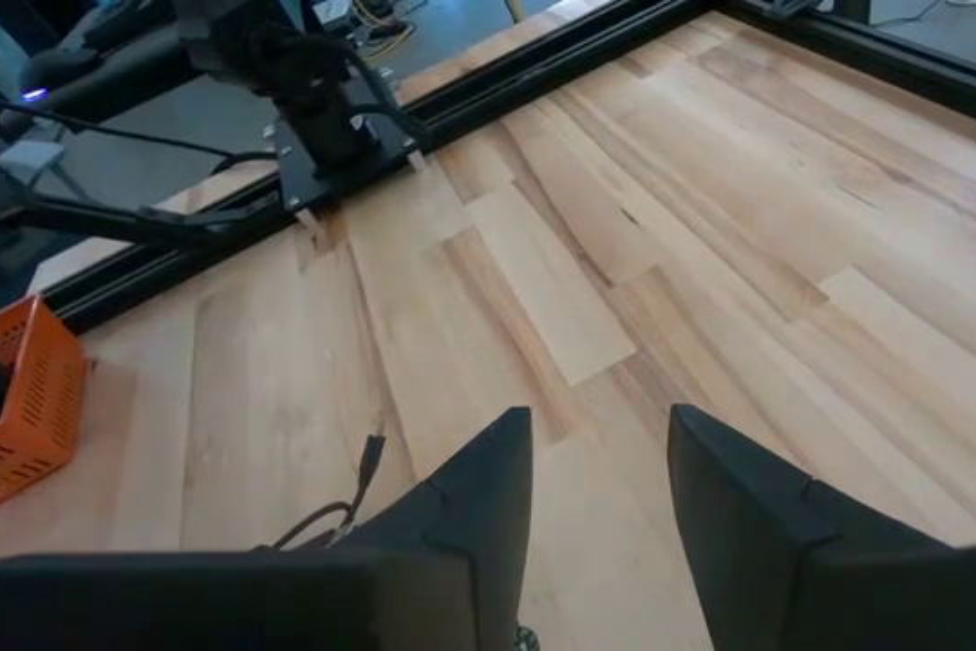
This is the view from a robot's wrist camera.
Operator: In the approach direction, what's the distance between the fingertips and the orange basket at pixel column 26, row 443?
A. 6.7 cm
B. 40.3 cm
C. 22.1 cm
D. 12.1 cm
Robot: C
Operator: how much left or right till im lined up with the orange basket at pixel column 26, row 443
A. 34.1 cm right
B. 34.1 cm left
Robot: B
